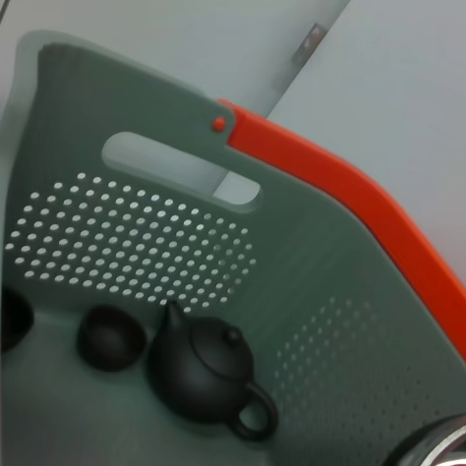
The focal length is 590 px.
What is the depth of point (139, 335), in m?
0.429
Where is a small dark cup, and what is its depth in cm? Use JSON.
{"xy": [109, 337], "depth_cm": 41.3}
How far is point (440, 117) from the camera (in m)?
0.465
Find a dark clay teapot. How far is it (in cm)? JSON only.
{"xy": [206, 372], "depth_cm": 40.0}
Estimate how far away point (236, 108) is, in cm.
35.8
